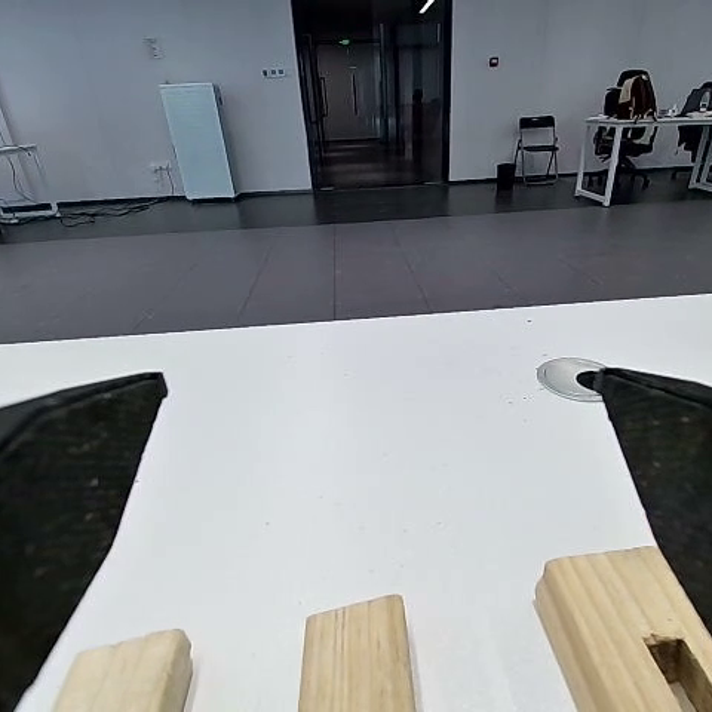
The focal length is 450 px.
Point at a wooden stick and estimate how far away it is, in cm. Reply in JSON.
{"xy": [358, 671], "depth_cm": 15.3}
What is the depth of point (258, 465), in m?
0.28
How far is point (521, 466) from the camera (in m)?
0.27
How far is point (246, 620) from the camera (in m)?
0.19
